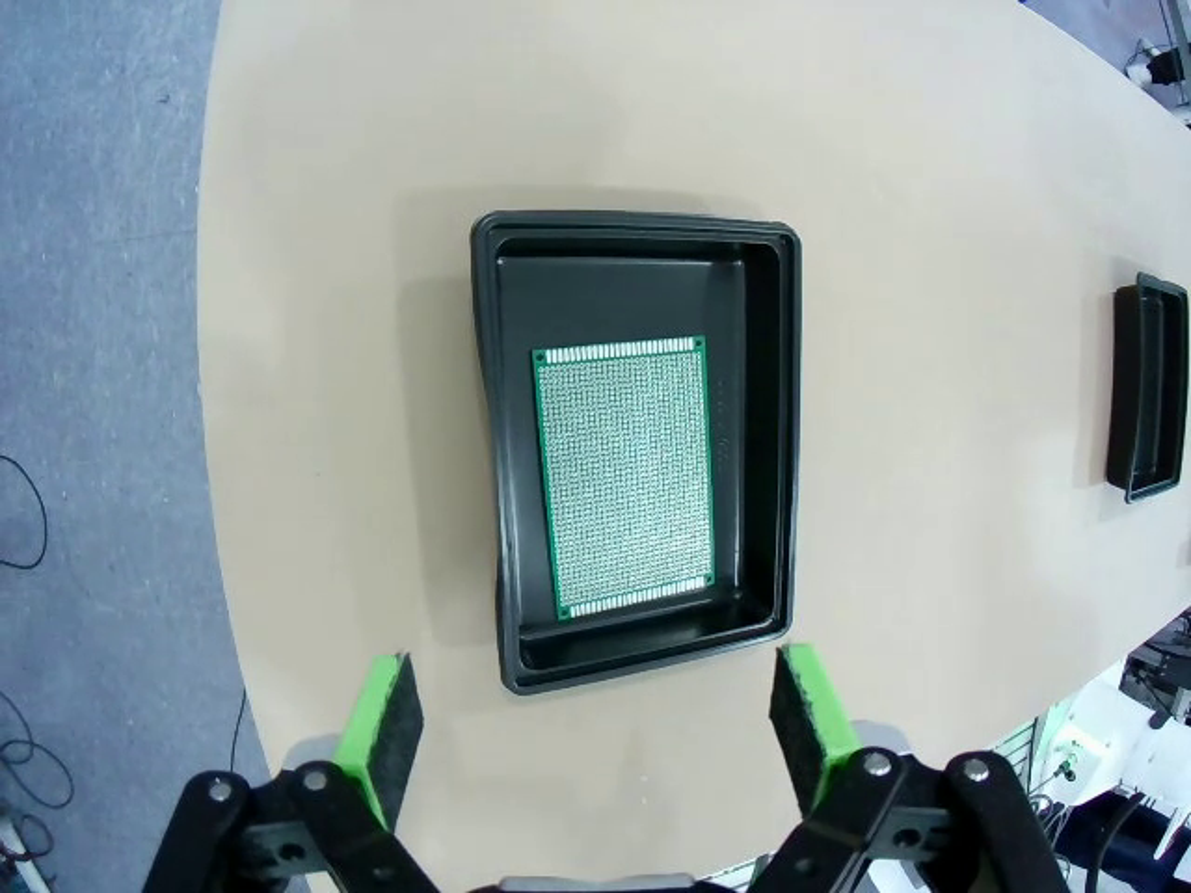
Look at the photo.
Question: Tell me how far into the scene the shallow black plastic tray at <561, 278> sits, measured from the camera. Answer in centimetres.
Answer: About 27.0 centimetres.

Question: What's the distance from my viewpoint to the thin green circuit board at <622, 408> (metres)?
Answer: About 0.288 metres.

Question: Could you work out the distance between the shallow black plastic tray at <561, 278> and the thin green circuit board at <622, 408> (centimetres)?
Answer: About 6.1 centimetres.

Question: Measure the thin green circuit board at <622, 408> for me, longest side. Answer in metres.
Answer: About 0.120 metres.

